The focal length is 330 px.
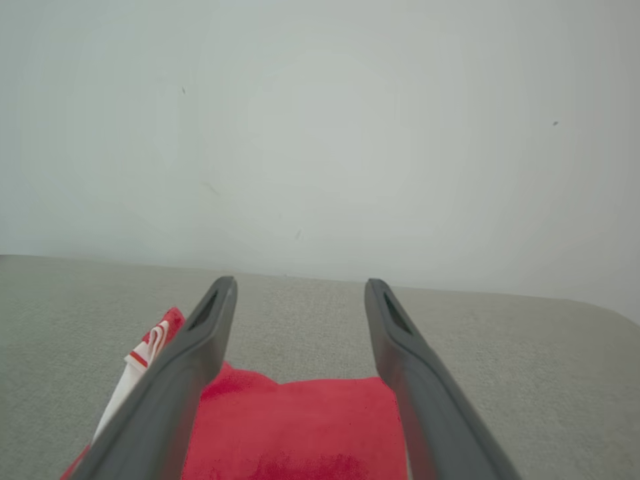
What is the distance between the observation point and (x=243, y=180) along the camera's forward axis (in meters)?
0.57

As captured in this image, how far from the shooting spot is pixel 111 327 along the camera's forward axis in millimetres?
328

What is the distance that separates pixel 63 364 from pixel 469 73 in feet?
1.91

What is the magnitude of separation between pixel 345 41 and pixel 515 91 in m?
0.25

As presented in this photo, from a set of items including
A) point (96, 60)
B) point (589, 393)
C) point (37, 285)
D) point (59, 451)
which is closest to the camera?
point (59, 451)

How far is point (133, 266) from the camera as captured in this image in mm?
463

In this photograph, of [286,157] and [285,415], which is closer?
[285,415]

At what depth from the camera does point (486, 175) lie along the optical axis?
510mm

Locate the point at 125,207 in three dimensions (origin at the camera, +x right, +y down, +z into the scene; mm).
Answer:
(-391, -65, 638)

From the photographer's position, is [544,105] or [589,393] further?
[544,105]

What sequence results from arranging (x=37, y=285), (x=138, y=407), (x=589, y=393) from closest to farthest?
(x=138, y=407) < (x=589, y=393) < (x=37, y=285)

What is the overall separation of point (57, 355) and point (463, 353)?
38.4cm

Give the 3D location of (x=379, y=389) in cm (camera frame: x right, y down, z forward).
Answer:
(4.4, 11.3, 25.0)

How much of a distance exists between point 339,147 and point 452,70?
7.39 inches

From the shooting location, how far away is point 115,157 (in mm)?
596

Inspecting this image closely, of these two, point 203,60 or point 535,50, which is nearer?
point 535,50

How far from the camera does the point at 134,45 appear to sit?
1.670 ft

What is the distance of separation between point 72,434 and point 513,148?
23.52 inches

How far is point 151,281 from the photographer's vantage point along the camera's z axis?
16.49 inches

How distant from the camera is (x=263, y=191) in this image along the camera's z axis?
576 millimetres

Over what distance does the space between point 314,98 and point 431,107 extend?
172mm

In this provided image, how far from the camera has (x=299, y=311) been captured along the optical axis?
36.7 cm

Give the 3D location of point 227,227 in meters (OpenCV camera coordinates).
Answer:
(-0.177, -0.024, 0.619)
